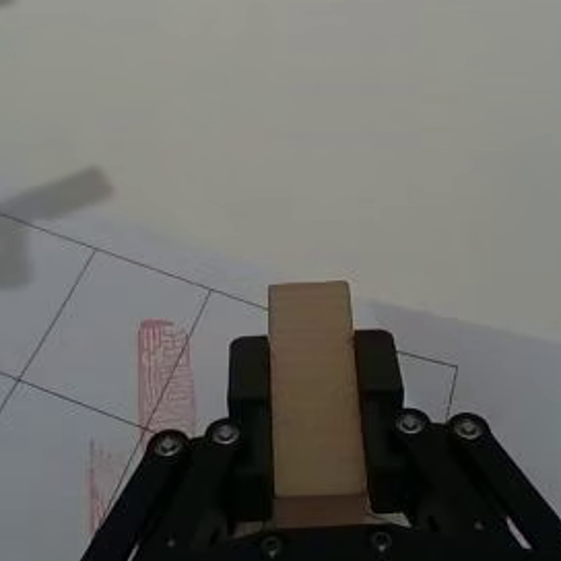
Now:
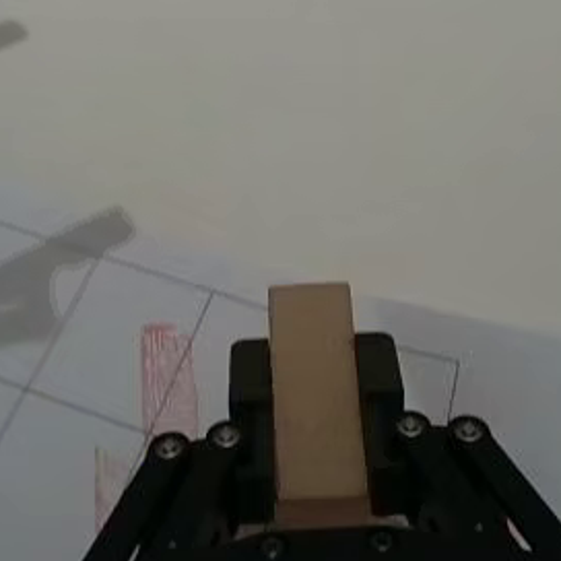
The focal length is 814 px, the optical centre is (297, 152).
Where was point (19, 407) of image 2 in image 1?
[11, 397]
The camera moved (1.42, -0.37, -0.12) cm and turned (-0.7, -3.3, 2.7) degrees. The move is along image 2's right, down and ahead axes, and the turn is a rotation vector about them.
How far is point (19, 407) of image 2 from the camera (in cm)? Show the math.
Same point in image 1: (11, 397)
Lens distortion: small
With the camera's turn undone = (11, 397) rotated by (0.7, 3.3, -2.7) degrees = (75, 394)
Parallax in x = 75 - 19 = 56 px
Pixels from centre = 75 - 297 = -222 px
Depth = (focal length × move right - pixels from centre × move ahead) / parallax = (814 × 1.42 - (-222) × (-0.12)) / 56 = (1155.88 - 26.64) / 56 = 1129.24 / 56 = 20.2 cm
